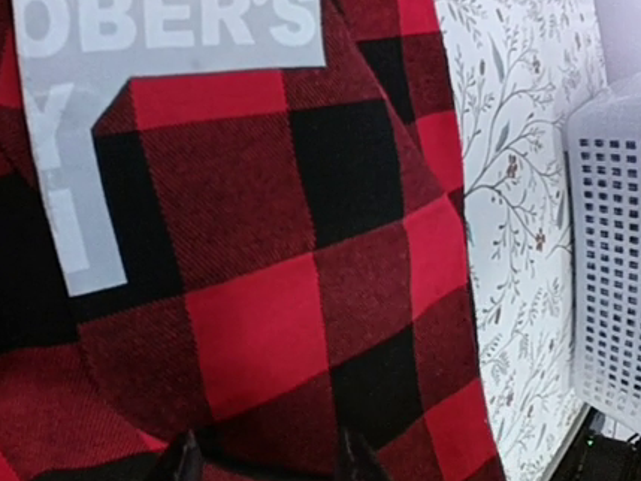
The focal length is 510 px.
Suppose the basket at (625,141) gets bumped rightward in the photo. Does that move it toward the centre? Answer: no
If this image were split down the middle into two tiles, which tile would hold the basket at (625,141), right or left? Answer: right
